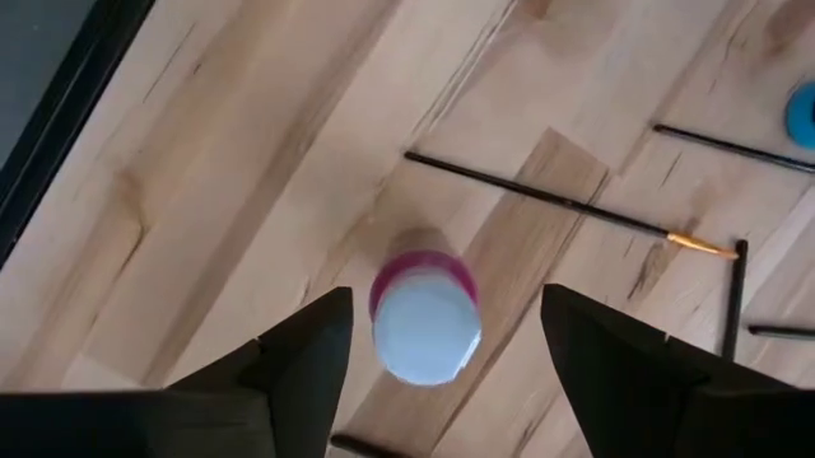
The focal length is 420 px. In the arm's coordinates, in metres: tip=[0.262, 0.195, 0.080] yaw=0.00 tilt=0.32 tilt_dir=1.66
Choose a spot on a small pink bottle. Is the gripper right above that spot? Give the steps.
Small pink bottle: at (425, 317)
Spot straight below the gripper: (454, 294)
Offset right in the image ≈ -0.008 m
Offset up in the image ≈ -0.006 m
Image right, in the arm's axes = (cos(yaw), sin(yaw)) = (cos(0.00), sin(0.00)) = (1.000, 0.000)
Image up, in the arm's axes = (-sin(yaw), cos(yaw)) = (0.000, 1.000)
Move = offset right × image right + offset up × image up = -0.008 × (1.000, 0.000) + (-0.006) × (0.000, 1.000) = (-0.008, -0.006) m
Goal = tip + move = (0.262, 0.195) + (-0.008, -0.006) = (0.254, 0.189) m
Length of the move = √((-0.008)² + (-0.006)²) = 0.010 m
Lined up (within 0.02 m)? 0.010 < 0.02, so yes
